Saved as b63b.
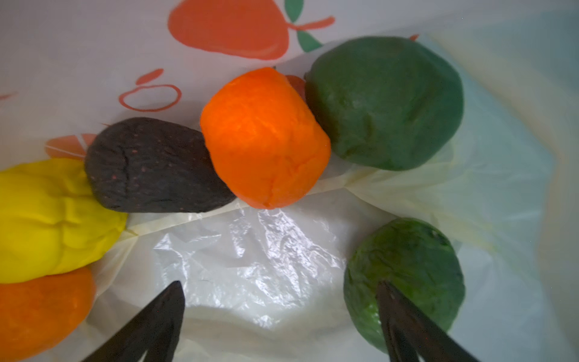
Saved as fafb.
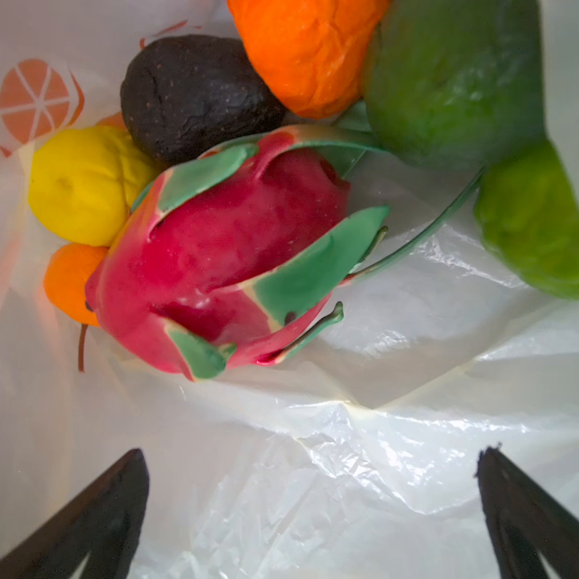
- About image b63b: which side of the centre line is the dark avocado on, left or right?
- left
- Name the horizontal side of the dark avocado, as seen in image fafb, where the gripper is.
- right
